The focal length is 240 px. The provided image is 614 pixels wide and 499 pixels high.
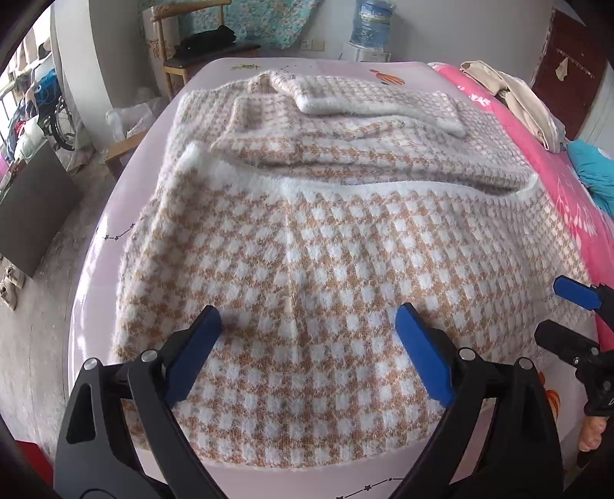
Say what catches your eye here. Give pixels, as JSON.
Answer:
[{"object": "bed", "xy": [96, 268]}]

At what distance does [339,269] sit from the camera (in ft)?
0.418

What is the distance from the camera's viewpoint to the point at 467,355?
0.212 feet

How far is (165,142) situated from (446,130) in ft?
1.042

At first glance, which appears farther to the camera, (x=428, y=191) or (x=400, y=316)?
(x=428, y=191)

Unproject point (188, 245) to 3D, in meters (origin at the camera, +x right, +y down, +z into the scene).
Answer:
(-0.073, 0.000, 0.131)

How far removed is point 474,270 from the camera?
11.5 cm

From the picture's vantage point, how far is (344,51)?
124.3 cm

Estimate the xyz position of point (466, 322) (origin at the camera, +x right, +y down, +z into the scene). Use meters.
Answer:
(0.082, 0.040, 0.098)

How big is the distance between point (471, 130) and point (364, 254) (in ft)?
0.869

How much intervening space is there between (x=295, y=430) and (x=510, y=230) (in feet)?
0.726

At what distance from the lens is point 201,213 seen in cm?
14.0

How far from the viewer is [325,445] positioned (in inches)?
3.08

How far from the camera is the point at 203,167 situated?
0.466ft

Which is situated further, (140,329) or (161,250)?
(161,250)

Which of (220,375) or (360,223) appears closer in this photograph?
(220,375)

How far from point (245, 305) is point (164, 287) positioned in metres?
0.049

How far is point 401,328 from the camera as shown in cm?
10.2
